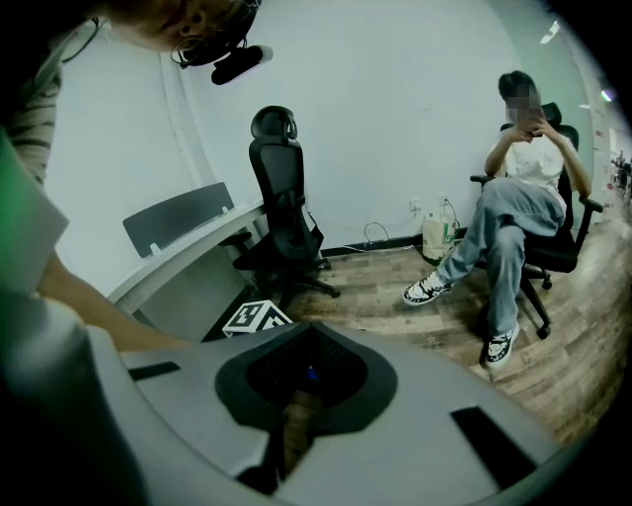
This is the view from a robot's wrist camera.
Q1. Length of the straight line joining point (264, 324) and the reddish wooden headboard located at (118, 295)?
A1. Not in the image.

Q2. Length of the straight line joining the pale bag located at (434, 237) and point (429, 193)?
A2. 37.5 centimeters.

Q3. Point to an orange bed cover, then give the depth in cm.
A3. No orange bed cover in view.

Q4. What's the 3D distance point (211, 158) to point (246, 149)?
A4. 32.0 centimeters.

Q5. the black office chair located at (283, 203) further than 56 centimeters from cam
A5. Yes.

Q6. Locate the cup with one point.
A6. No cup in view.

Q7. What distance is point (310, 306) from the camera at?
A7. 101.4 centimeters.

